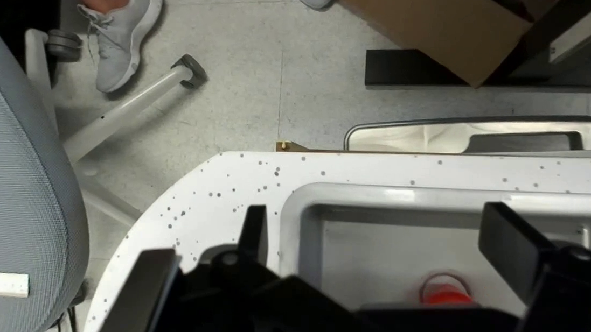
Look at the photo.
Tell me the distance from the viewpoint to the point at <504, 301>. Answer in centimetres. 31.3 cm.
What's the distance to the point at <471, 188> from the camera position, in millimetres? 267 mm.
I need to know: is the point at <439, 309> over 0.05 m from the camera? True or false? True.
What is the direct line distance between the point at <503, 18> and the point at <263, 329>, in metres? 0.658 m.
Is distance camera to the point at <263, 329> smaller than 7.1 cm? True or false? False.
